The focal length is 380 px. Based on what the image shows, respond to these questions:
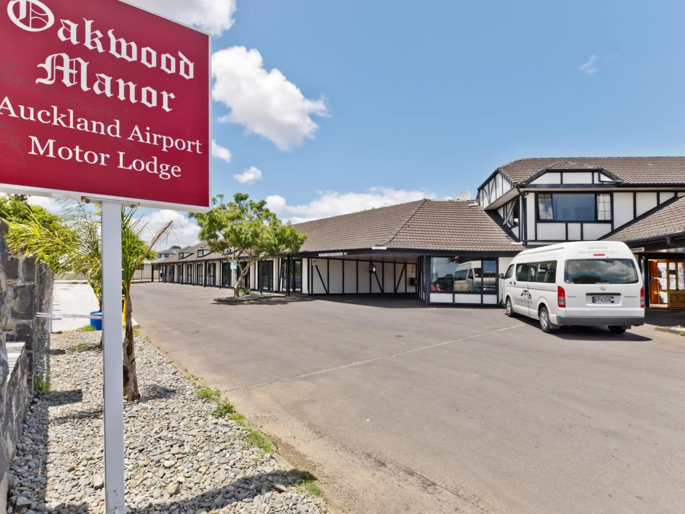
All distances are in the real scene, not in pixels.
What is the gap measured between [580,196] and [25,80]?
20.7 meters

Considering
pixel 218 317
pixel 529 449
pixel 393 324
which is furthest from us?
pixel 218 317

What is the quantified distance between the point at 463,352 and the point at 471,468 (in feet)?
15.7

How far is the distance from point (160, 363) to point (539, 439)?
6.33 m

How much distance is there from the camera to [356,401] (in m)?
5.15

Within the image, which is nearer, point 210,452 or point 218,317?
point 210,452

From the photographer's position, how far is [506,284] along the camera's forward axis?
46.8ft

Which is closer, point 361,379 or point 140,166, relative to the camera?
point 140,166

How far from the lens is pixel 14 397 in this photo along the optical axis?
3.54 meters

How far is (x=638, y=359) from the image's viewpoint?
7.20 meters

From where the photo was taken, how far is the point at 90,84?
9.00 feet

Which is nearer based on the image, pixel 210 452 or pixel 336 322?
pixel 210 452

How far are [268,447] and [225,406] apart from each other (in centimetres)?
127

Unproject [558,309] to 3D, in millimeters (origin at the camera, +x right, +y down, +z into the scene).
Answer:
(5491, 1336, 9430)

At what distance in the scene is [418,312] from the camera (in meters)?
15.7

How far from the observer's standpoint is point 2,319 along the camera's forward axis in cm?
334

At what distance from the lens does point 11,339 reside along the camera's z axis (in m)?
4.91

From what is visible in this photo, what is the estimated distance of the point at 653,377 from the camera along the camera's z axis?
6026 millimetres

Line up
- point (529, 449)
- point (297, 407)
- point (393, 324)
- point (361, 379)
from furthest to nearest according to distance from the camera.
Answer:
point (393, 324)
point (361, 379)
point (297, 407)
point (529, 449)

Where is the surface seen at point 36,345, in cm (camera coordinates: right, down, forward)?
(-496, 144, 642)

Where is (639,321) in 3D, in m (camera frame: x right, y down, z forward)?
(7.27, 1.57, 8.97)

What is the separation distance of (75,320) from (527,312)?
1456 cm

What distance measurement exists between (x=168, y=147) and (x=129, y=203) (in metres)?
0.54
